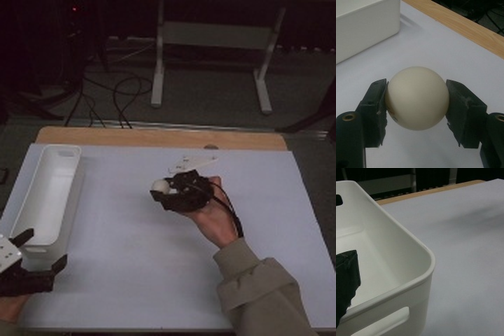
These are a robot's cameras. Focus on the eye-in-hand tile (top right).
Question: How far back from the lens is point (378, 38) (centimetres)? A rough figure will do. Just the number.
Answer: 32

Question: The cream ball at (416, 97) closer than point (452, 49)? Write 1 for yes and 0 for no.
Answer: 1

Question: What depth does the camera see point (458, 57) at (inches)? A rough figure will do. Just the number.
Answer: 13

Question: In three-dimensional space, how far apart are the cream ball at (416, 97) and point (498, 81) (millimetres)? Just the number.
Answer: 265

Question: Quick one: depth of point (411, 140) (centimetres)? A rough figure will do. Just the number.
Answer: 22

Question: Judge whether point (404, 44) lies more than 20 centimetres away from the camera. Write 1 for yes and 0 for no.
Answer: 1

